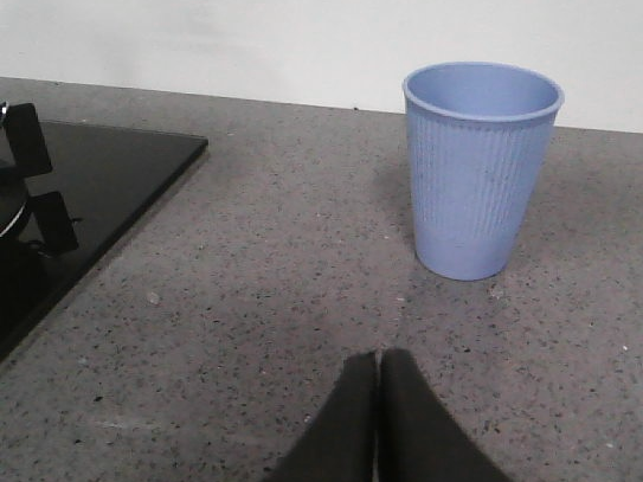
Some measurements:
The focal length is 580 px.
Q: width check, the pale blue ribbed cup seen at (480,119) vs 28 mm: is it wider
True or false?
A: True
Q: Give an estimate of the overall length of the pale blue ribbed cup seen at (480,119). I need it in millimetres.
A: 120 mm
